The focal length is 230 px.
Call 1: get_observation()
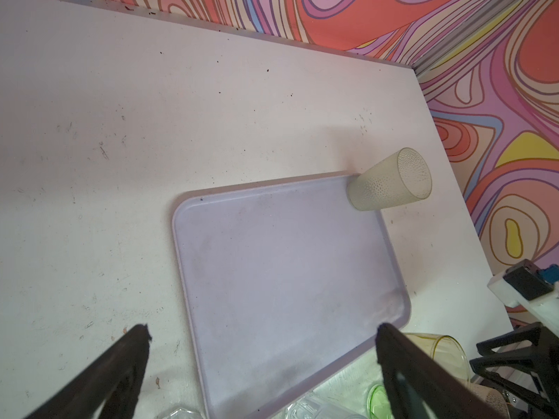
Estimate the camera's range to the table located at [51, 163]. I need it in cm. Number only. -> 24.3
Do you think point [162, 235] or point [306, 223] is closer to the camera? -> point [162, 235]
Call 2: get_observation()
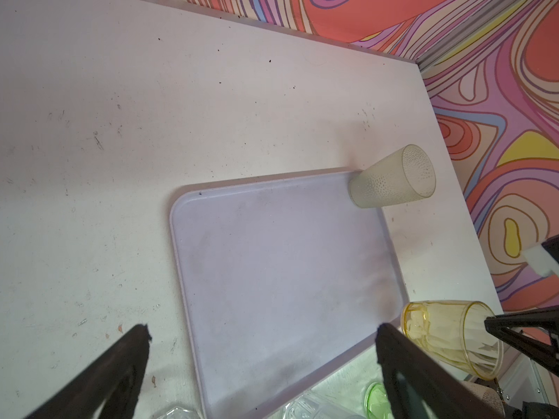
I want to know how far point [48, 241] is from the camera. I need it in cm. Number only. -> 21.9
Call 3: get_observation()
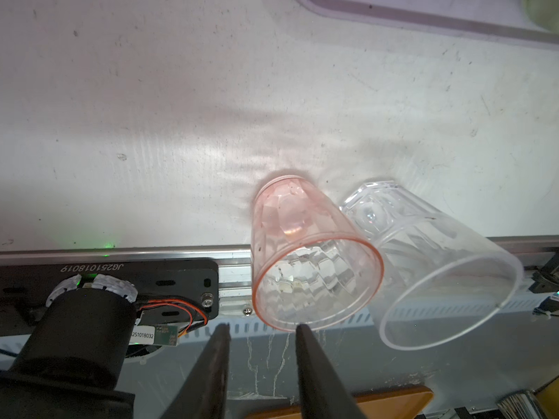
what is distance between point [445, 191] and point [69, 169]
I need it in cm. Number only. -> 29.5
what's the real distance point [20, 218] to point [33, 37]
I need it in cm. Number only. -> 11.2
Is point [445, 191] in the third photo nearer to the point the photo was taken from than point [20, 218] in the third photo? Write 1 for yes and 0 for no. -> 0
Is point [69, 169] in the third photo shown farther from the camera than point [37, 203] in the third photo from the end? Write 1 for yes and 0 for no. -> 0
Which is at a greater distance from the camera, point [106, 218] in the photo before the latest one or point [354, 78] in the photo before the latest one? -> point [354, 78] in the photo before the latest one
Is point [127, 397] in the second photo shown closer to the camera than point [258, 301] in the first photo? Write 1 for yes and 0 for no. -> 1
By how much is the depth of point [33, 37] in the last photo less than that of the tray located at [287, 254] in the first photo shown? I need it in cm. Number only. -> 25.5
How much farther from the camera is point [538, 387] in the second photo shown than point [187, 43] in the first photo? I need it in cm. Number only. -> 26.5
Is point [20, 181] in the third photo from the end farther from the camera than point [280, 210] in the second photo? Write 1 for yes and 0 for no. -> 0
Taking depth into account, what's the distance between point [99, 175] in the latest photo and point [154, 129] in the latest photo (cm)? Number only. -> 4.9
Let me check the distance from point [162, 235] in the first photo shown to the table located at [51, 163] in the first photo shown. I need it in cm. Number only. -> 14.1
